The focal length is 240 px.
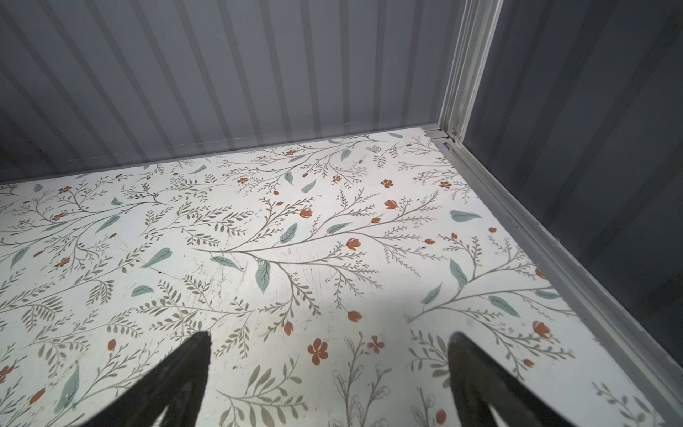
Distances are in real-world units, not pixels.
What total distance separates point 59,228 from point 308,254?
34.8cm

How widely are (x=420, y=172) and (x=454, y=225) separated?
99mm

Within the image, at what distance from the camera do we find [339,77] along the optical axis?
40.7cm

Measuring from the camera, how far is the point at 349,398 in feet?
0.549

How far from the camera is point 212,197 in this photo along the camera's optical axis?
341mm

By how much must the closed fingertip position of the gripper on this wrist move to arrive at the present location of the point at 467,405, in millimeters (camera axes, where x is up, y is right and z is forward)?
(-13, 49, -12)

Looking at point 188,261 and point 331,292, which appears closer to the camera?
point 331,292

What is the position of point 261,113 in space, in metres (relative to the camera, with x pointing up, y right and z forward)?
(0.160, -0.122, 0.432)

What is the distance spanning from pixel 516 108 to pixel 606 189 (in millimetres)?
146

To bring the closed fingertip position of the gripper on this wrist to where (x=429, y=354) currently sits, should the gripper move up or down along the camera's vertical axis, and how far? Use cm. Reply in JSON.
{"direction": "down", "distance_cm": 5.3}

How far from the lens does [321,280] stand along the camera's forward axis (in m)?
0.234

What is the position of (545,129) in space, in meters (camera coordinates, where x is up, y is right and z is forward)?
(0.090, 0.264, 0.291)

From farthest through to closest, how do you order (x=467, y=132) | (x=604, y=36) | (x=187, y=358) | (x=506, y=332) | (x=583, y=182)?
1. (x=467, y=132)
2. (x=583, y=182)
3. (x=604, y=36)
4. (x=506, y=332)
5. (x=187, y=358)

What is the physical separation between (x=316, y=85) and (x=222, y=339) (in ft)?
1.227

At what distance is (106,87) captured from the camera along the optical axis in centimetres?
38.3

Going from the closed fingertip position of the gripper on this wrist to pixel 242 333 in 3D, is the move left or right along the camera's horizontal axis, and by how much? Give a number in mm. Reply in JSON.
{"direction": "left", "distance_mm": 73}

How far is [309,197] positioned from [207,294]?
0.157 metres

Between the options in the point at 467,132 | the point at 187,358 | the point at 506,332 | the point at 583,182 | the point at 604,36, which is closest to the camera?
the point at 187,358

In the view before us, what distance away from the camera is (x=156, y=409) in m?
0.064

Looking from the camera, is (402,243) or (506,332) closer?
(506,332)

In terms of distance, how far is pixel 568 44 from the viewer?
254 mm

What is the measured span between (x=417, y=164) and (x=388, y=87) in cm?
16.0

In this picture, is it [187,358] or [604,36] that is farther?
[604,36]

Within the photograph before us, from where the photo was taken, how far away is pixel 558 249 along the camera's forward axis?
0.284 m

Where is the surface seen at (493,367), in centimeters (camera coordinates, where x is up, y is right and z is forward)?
(-4.6, 5.0, 7.3)

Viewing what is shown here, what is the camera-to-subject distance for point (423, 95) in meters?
0.439

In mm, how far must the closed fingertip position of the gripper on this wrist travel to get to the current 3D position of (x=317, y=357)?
110
